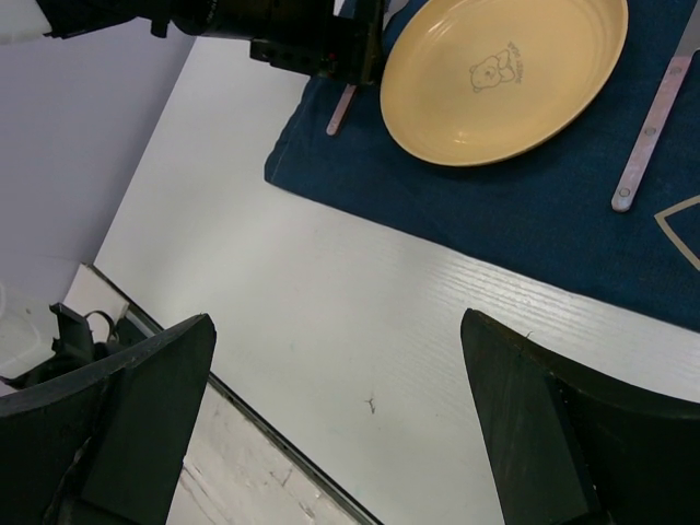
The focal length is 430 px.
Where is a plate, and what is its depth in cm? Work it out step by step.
Location: (487, 77)
Opposite edges: (382, 83), (604, 83)
Span in the image = 604 - 382 = 222 px
Physical span ~ 19.2 cm
Distance = focal length * physical span / span in the image = 430 * 19.2 / 222 = 37.2 cm
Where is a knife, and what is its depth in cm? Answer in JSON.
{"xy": [681, 60], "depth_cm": 29.1}
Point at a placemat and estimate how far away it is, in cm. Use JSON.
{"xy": [531, 213], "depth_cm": 32.3}
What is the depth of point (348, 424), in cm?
36.6
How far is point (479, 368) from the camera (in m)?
0.130
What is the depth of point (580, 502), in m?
0.073
